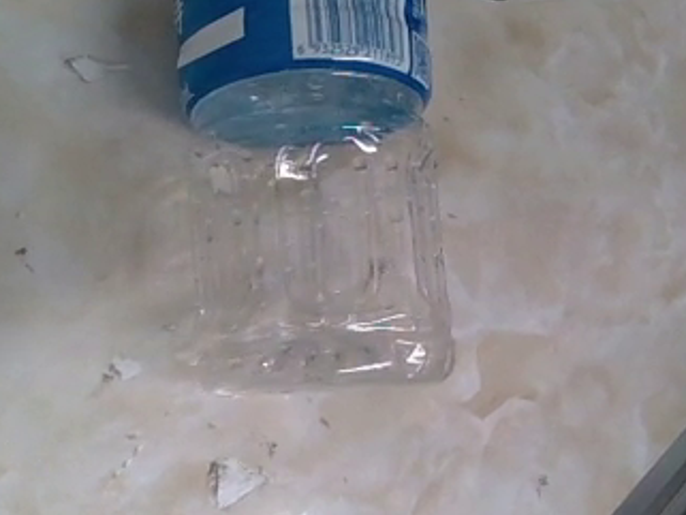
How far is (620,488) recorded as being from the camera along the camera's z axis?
1.031 ft

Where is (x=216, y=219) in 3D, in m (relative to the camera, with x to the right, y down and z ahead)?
(-0.035, -0.010, 0.237)

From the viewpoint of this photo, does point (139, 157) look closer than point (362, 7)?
No

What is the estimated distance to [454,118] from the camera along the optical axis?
0.971 feet

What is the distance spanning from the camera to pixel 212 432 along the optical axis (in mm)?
224

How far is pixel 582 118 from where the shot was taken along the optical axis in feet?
1.10

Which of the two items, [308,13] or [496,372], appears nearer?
[308,13]

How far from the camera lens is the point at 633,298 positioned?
337 millimetres

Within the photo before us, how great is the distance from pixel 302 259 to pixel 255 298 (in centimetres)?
2.0

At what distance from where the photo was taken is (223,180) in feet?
0.79

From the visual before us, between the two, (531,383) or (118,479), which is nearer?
(118,479)

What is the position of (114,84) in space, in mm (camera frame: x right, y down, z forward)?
(-60, -45, 227)

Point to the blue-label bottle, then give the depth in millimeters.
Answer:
[310,24], 192 millimeters

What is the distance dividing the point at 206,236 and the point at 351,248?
0.05m

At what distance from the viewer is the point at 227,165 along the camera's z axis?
24.2 cm

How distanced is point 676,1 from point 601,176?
0.11 m

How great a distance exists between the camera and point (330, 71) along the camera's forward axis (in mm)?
192

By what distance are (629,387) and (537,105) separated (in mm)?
116
